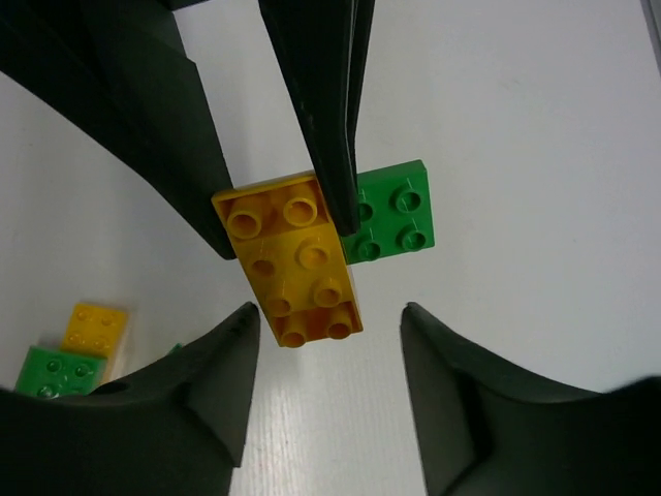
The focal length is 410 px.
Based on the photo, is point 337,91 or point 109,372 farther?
point 109,372

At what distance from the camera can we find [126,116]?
0.289 feet

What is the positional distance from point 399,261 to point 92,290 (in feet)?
0.793

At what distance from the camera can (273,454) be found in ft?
0.989

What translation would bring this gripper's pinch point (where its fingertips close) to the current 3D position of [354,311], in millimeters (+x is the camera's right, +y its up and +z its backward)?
(9, 3, 10)

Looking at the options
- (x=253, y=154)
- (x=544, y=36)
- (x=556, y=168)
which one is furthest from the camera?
(x=544, y=36)

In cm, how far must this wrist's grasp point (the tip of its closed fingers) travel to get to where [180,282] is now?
19.8

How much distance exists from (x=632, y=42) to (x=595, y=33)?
0.055 m

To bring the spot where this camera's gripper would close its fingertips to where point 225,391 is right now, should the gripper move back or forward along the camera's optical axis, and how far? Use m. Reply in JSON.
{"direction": "back", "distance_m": 0.048}

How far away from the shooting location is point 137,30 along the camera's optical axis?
9.7 centimetres

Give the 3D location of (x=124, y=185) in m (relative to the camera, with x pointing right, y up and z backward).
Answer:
(-0.163, 0.050, -0.312)

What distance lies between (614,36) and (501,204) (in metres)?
0.289

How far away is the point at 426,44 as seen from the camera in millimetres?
411

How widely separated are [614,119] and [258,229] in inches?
19.83

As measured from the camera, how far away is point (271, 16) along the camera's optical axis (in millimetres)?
76

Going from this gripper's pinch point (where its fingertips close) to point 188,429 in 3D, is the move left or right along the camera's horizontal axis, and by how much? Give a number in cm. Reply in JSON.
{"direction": "left", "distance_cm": 2.6}

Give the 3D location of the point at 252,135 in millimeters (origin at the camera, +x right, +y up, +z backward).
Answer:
(-71, 98, -346)

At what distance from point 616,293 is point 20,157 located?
0.544 m

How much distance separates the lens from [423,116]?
39.3cm

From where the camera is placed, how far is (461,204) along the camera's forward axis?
38.4cm

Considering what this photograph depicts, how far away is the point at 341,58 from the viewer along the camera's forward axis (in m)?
0.083

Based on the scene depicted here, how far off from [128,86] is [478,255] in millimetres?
344

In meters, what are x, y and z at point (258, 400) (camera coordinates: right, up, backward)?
(-0.058, -0.113, -0.306)

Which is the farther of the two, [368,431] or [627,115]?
[627,115]

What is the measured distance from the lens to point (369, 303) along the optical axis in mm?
343

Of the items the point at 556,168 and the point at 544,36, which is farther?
the point at 544,36

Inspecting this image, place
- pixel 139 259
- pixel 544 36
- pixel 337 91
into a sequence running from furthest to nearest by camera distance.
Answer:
1. pixel 544 36
2. pixel 139 259
3. pixel 337 91
